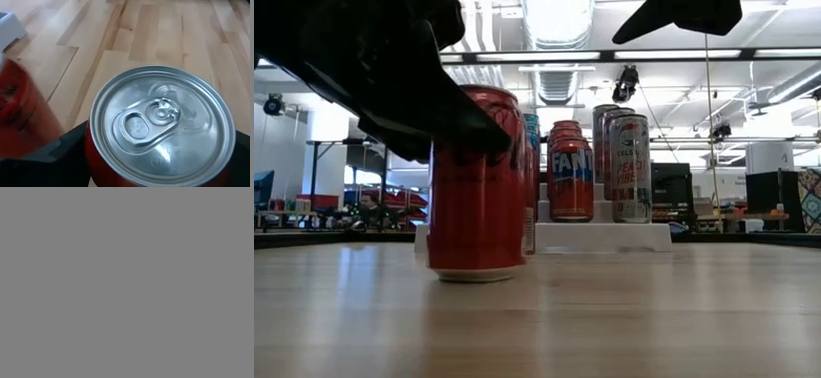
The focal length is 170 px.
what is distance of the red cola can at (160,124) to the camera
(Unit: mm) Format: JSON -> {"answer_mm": 73}
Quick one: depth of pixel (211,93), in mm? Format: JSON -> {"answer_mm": 79}
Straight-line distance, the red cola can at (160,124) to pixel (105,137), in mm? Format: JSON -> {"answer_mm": 24}
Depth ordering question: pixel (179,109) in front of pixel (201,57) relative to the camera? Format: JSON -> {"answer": true}
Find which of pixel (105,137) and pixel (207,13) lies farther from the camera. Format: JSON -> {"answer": "pixel (207,13)"}
